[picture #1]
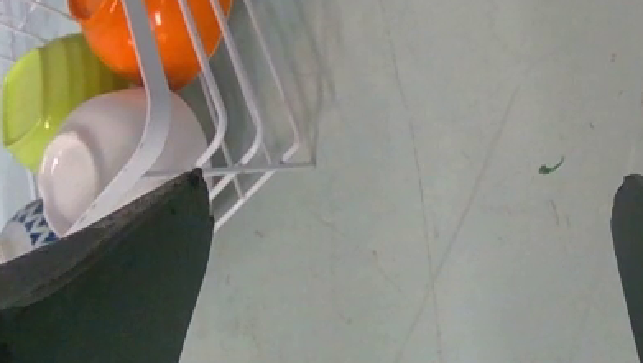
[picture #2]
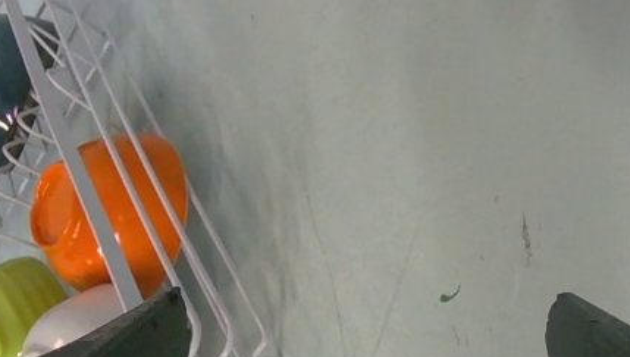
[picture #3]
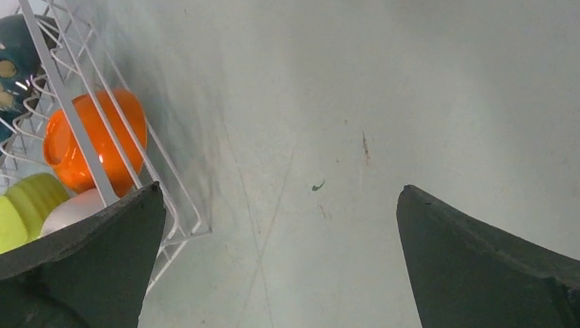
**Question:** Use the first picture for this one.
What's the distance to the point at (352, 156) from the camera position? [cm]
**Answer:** 36.8

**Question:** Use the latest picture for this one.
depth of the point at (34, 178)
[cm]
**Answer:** 43.5

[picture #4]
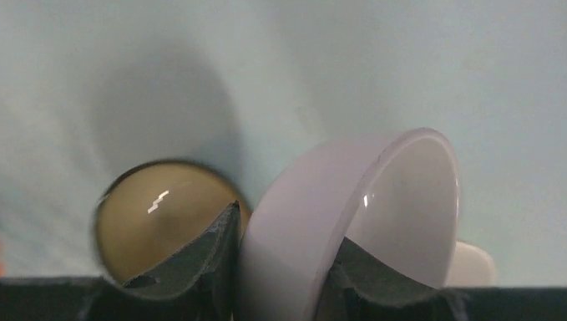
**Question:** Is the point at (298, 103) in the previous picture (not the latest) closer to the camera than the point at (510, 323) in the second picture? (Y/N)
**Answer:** N

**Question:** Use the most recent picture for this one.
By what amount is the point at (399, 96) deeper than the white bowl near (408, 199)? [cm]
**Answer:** 14.0

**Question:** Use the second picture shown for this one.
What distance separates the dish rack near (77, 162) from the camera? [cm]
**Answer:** 34.8

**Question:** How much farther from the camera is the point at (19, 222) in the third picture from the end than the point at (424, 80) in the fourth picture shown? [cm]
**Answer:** 31.7

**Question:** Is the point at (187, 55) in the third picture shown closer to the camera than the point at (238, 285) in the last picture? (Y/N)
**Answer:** N

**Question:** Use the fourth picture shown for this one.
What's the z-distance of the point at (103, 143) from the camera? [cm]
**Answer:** 31.0

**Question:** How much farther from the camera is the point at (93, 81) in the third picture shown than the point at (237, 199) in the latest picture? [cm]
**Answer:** 25.2

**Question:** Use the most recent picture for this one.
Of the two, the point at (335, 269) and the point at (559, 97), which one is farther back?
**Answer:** point at (559, 97)

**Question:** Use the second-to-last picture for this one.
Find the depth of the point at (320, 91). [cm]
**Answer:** 31.2

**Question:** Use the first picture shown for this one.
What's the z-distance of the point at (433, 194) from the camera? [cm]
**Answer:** 32.7

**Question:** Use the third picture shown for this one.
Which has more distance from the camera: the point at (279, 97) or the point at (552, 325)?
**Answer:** point at (279, 97)

